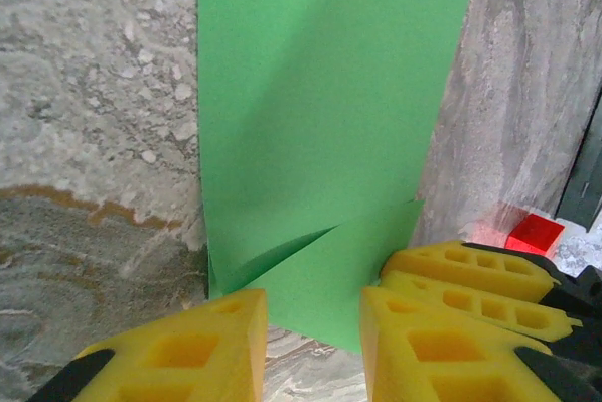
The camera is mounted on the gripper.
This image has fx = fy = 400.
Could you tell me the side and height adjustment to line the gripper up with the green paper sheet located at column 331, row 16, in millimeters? 4 mm to the right, 62 mm up
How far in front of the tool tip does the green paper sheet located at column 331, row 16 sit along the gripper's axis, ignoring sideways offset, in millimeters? 30 mm
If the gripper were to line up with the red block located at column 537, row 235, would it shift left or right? right
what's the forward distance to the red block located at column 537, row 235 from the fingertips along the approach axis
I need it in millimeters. 226 mm
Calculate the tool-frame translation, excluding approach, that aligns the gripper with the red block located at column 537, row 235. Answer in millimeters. 206 mm to the right, 143 mm down
